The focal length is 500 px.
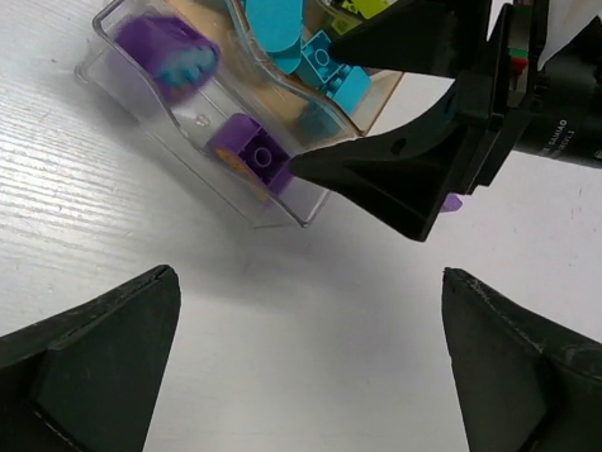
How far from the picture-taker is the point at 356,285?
1.335 feet

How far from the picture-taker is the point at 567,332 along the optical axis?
0.092m

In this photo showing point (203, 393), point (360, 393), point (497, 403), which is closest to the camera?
point (497, 403)

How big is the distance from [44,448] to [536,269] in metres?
0.579

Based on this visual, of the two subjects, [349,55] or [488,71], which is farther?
[349,55]

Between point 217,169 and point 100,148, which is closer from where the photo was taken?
point 100,148

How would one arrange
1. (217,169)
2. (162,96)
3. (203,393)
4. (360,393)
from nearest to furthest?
(162,96) < (203,393) < (217,169) < (360,393)

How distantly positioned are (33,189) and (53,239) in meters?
0.030

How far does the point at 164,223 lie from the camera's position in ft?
1.052

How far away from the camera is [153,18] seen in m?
0.274

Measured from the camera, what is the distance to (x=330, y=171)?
0.247m

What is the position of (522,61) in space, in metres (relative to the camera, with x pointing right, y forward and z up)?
(0.082, 0.177, 0.061)

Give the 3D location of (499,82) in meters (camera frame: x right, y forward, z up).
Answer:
(0.073, 0.178, 0.053)

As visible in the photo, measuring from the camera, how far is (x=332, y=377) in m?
0.383

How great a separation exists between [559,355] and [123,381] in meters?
0.089

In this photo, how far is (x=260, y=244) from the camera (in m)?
0.359

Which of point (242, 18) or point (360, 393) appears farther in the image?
point (360, 393)

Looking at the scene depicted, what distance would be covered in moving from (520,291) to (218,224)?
367 mm

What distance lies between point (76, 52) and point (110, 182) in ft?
0.262

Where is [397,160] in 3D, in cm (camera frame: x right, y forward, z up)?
(4.1, 21.1, 2.8)

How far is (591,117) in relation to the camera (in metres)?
0.200

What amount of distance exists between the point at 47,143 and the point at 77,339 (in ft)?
0.756

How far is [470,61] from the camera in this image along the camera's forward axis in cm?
27.5
